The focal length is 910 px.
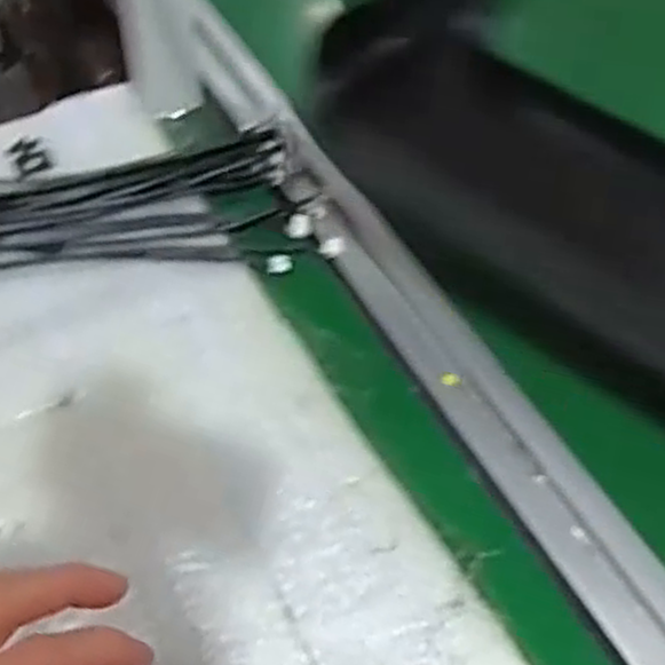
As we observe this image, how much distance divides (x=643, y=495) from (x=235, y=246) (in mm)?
251

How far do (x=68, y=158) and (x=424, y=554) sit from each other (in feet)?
1.16

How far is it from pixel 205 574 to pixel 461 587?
11.1cm

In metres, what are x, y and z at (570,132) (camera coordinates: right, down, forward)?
(0.123, -0.106, 0.496)

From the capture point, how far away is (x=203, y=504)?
1.425 ft

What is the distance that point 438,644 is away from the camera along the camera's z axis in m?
0.40

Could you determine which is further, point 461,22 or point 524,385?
point 461,22

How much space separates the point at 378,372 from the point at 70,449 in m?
0.17

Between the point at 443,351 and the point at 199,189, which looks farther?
the point at 199,189

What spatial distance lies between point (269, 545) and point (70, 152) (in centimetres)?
32.1

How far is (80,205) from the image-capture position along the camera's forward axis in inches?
21.37

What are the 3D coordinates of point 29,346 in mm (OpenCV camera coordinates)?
(-165, 8, 482)

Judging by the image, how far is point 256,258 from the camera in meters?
0.54

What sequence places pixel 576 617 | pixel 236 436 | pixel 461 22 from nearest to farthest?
pixel 576 617 < pixel 236 436 < pixel 461 22

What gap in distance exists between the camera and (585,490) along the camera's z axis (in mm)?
462

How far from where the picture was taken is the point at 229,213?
0.57m

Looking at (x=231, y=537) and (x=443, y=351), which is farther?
(x=443, y=351)

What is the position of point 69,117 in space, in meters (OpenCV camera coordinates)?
(-0.186, -0.152, 0.620)

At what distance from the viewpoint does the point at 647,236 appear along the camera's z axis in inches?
18.56

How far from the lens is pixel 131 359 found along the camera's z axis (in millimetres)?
485

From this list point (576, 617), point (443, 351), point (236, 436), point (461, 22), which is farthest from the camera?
point (461, 22)

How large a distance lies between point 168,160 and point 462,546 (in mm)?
291

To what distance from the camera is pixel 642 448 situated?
467 millimetres
